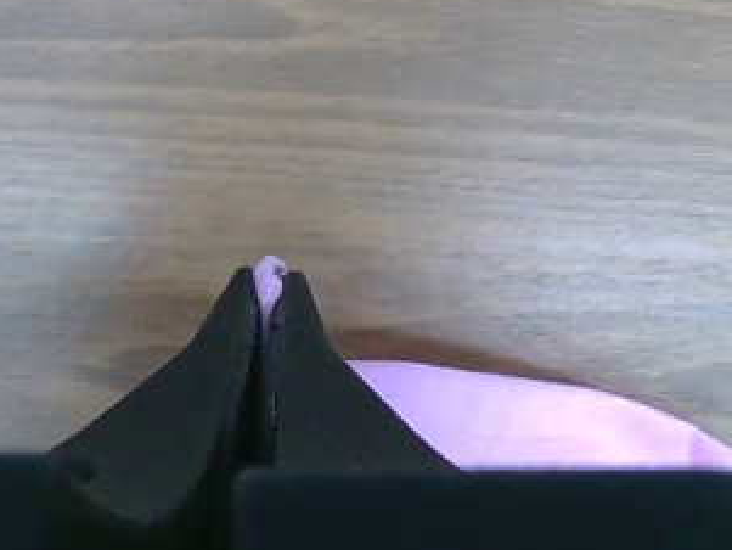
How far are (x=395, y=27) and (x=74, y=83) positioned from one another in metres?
0.065

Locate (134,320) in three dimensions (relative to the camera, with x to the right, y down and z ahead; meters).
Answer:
(-0.046, 0.009, 0.189)

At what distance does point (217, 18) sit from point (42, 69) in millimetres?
36

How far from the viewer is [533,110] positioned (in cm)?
19.8

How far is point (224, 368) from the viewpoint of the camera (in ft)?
0.334

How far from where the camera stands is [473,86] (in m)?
0.195

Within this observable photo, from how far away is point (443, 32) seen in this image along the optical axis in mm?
193

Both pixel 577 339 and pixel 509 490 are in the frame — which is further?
pixel 577 339

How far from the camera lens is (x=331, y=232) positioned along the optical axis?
0.193 m

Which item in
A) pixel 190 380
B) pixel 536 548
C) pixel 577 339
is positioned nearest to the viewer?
pixel 536 548

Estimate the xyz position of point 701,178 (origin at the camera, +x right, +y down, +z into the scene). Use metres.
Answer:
(0.071, -0.021, 0.206)

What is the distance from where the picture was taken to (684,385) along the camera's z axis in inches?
8.30

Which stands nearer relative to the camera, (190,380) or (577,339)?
(190,380)

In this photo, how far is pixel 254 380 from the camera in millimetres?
104

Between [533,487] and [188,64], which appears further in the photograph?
[188,64]

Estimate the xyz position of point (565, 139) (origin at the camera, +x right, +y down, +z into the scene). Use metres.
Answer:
(0.042, -0.028, 0.200)

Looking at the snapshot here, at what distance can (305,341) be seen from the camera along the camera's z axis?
0.366 feet

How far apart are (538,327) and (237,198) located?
0.224 ft

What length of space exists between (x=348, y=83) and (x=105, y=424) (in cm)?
11.7

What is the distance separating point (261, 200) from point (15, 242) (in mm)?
49

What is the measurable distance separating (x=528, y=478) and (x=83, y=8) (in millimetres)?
168

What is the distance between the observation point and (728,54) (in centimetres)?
20.4

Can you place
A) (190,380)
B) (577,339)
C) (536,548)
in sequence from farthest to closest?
(577,339), (190,380), (536,548)
